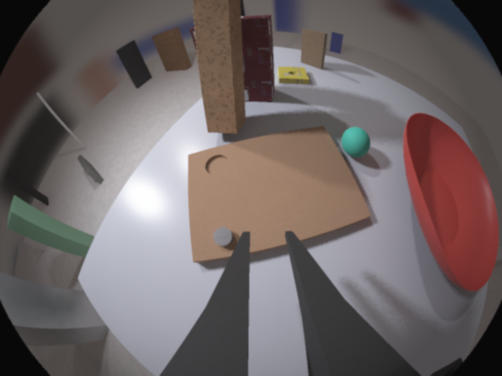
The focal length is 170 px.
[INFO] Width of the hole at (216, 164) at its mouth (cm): 2.9 cm
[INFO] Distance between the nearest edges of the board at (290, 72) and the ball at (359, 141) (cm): 16.1 cm
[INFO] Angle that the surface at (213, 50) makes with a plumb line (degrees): 21°
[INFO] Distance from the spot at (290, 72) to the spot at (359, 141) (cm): 23.7 cm
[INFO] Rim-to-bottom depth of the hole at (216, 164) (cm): 0.4 cm
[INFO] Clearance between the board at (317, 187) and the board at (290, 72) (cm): 14.2 cm
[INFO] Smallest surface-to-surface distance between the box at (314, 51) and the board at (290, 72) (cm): 5.1 cm
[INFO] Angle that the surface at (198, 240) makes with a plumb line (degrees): 90°
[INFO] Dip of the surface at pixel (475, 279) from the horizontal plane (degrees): 56°
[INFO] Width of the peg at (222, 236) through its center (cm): 1.8 cm
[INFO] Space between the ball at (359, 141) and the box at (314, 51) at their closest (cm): 25.1 cm
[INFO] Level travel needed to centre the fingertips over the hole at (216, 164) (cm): 11.1 cm
